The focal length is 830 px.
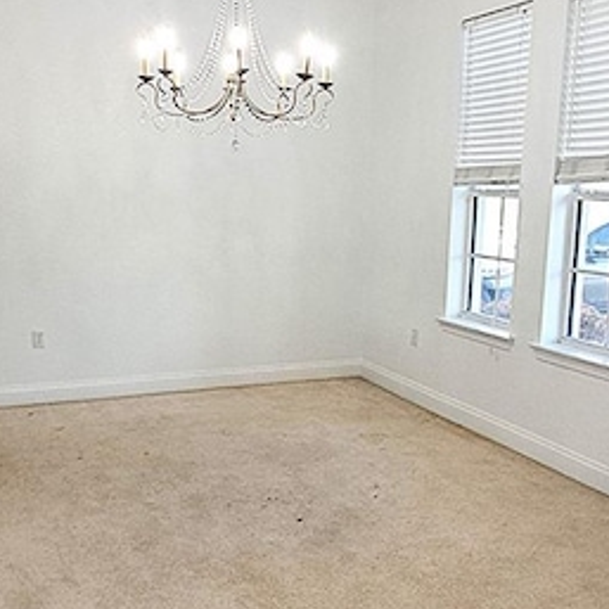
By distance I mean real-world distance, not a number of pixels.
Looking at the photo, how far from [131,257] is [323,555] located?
107 inches

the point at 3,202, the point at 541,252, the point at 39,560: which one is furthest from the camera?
the point at 3,202

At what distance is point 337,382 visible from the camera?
19.0 feet

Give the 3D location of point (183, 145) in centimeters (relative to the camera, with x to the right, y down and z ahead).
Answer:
(-76, -99, 528)

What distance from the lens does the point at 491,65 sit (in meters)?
4.55

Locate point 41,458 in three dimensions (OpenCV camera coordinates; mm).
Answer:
(-1328, 783, 4126)

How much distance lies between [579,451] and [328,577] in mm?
1610

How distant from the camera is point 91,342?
520 centimetres

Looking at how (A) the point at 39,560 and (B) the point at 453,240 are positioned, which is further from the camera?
(B) the point at 453,240

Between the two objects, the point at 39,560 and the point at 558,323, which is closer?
the point at 39,560

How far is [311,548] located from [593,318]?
1.86 meters

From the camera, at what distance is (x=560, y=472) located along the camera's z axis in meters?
4.04

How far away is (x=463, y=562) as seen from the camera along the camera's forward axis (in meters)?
3.08

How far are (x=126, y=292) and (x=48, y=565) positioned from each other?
2475 mm

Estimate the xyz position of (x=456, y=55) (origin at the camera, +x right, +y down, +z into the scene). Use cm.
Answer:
(85, -139, 480)

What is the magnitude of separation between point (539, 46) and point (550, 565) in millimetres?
2475

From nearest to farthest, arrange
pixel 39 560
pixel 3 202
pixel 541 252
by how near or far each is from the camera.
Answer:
pixel 39 560, pixel 541 252, pixel 3 202

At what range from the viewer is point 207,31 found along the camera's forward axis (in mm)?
5208

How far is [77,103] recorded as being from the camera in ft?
16.3

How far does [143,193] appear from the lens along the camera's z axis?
17.1 ft

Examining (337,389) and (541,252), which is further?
(337,389)

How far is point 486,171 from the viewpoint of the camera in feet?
15.1

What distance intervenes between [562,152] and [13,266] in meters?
3.14
